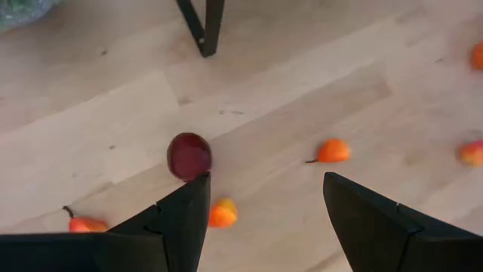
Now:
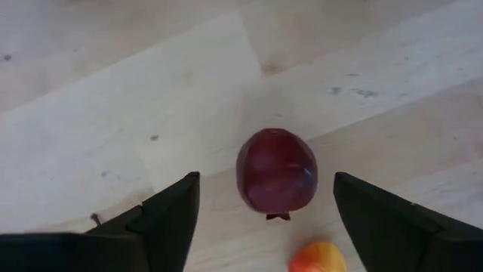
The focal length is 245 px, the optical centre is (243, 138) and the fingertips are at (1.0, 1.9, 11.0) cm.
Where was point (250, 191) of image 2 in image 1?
[175, 167]
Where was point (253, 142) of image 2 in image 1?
[175, 140]
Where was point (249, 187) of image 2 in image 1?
[174, 164]
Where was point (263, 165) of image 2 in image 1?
[179, 149]
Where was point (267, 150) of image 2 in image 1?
[180, 141]
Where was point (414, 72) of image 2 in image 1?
[263, 100]
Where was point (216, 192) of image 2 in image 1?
[156, 178]
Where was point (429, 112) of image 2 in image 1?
[270, 120]
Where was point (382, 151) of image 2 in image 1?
[248, 144]
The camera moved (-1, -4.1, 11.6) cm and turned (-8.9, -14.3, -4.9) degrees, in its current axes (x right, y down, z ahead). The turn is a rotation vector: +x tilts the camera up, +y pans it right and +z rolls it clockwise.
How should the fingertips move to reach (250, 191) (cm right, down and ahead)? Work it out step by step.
Match in image 1: (175, 167)
Lens distortion: small
With the camera's turn undone = (175, 167) rotated by (8.9, 14.3, 4.9) degrees = (238, 125)
Disparity in y = 125 - 191 = -66 px
Pixels from centre = 125 - 138 = -13 px
Depth = (focal length * move down - pixels from centre * move ahead) / disparity = (245 * (-4.1) - (-13) * 11.6) / (-66) = (-1004.5 - (-150.8)) / (-66) = -853.7 / (-66) = 12.9 cm
Right of the camera = (x - centre x) * depth / focal length = (250 - 243) * 12.9 / 245 = 0.4 cm
Down from the camera = (y - centre y) * depth / focal length = (191 - 138) * 12.9 / 245 = 2.8 cm
Offset = (right, down, depth) - fingertips = (0.4, 2.8, 12.9) - (1.0, 1.9, 11.0) = (-0.6, 0.9, 1.9) cm
Between the fingers? no
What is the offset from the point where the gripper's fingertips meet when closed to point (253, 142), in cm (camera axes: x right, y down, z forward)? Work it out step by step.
Match in image 1: (175, 140)
Lens distortion: small
With the camera's turn undone = (175, 140) rotated by (8.9, 14.3, 4.9) degrees = (239, 99)
Disparity in y = 99 - 142 = -43 px
Pixels from centre = 99 - 138 = -39 px
Depth = (focal length * move down - pixels from centre * move ahead) / disparity = (245 * (-4.1) - (-39) * 11.6) / (-43) = (-1004.5 - (-452.4)) / (-43) = -552.1 / (-43) = 12.8 cm
Right of the camera = (x - centre x) * depth / focal length = (253 - 243) * 12.8 / 245 = 0.5 cm
Down from the camera = (y - centre y) * depth / focal length = (142 - 138) * 12.8 / 245 = 0.2 cm
Offset = (right, down, depth) - fingertips = (0.5, 0.2, 12.8) - (1.0, 1.9, 11.0) = (-0.5, -1.7, 1.8) cm
Between the fingers? no
